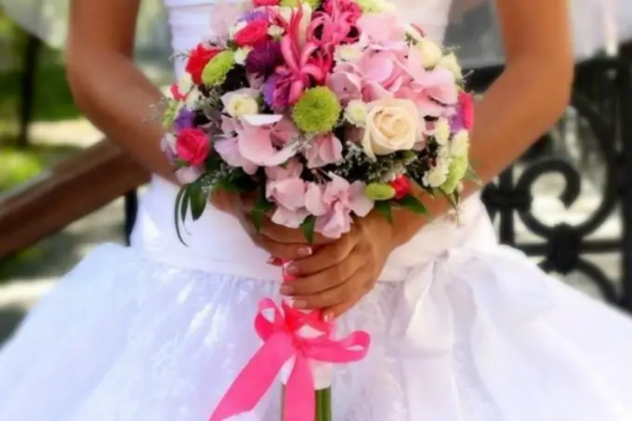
Input: Given the spot at pixel (x=403, y=192) and the spot at pixel (x=118, y=64), return the one farther from the camera.
Output: the spot at pixel (x=118, y=64)
Input: Which one is deeper in the image, the spot at pixel (x=493, y=108) or the cream rose at (x=390, y=126)?
Output: the spot at pixel (x=493, y=108)
Input: At what distance from the camera does the green leaf at (x=176, y=213) appear, in centimeters? A rough figure will do.
Output: roughly 120 centimetres
Input: Tell me the distance from the viewpoint to the spot at pixel (x=388, y=169). (in centimeters) A rough figure will do.
Output: roughly 114 centimetres
